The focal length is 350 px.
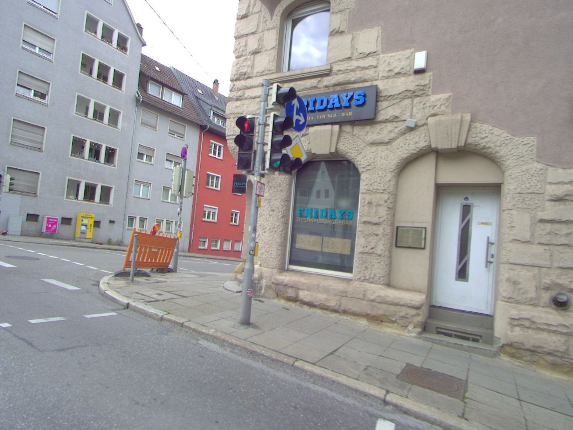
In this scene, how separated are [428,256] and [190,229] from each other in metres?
27.4

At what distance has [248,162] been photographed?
17.8 feet

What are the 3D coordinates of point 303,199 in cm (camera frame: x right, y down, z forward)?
(34, -32, 749)

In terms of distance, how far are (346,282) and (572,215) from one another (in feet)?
11.2

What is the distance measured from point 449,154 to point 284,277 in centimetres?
363

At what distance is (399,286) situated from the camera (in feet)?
20.4

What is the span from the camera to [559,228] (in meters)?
5.18

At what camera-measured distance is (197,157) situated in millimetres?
31623

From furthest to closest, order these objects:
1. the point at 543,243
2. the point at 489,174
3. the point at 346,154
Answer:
the point at 346,154 → the point at 489,174 → the point at 543,243

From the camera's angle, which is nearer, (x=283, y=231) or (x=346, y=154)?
(x=346, y=154)

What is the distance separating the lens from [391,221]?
249 inches

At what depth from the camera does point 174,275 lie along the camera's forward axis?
31.5ft

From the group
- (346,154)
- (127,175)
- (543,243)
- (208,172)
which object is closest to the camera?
(543,243)

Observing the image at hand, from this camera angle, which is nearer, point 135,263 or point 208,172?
point 135,263

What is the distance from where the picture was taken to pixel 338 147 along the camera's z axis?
22.5 feet

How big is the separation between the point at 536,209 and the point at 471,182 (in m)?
0.97

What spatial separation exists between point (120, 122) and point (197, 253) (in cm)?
1244

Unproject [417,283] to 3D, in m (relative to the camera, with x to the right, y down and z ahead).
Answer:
(2.21, 1.11, 6.09)

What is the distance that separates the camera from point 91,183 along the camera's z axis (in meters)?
23.7

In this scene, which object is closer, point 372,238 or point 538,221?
point 538,221

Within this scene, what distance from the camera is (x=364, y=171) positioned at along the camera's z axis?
6.59 meters

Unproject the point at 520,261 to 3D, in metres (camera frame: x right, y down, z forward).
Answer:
(3.41, 0.65, 5.36)

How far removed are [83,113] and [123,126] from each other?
104 inches
